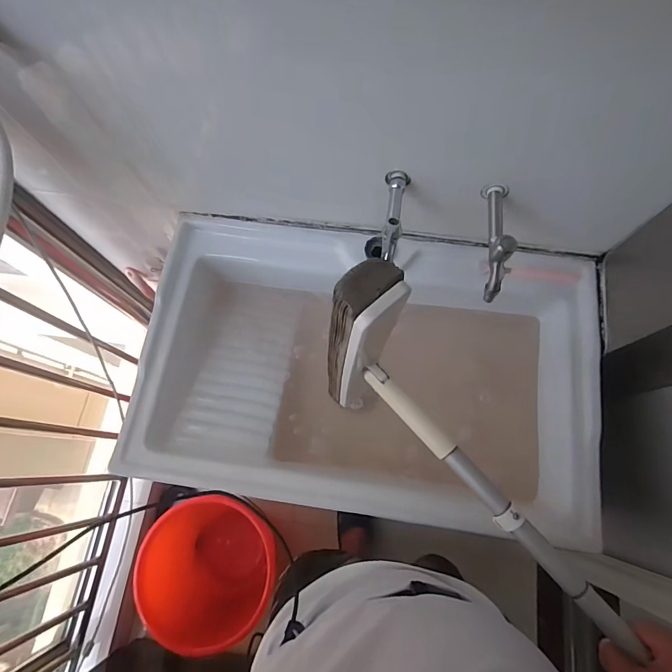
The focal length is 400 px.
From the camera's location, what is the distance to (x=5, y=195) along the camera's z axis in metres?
0.54

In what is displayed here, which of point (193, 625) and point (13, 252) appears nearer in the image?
point (193, 625)

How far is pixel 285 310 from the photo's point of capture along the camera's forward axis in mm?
865

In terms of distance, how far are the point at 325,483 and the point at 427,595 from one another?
36.5cm

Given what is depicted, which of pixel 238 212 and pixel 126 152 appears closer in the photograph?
pixel 126 152

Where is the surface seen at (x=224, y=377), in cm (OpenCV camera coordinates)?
(-23.3, 8.6, 83.5)

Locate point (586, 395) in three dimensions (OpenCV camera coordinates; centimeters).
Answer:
(44.7, 10.5, 71.2)

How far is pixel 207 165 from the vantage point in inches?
40.64

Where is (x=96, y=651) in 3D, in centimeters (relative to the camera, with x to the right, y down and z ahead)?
(-70.5, 92.9, 117.6)

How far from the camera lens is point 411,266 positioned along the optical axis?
0.78 metres

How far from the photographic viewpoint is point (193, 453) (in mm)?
768

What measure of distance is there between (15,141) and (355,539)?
1.36 m

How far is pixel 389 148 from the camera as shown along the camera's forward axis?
981 millimetres

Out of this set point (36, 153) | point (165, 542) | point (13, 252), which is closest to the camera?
point (36, 153)

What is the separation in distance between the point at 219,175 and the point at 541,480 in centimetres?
102.3

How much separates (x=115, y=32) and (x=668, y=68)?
0.93 metres

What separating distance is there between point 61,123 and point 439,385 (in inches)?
36.04

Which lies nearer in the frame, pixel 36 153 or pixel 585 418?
pixel 585 418

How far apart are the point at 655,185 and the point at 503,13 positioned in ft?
1.34

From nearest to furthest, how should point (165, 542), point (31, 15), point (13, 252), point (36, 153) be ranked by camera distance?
point (31, 15) → point (36, 153) → point (165, 542) → point (13, 252)

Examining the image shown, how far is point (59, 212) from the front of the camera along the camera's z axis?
0.95 metres

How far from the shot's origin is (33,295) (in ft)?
4.47

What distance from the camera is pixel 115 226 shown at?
41.54 inches
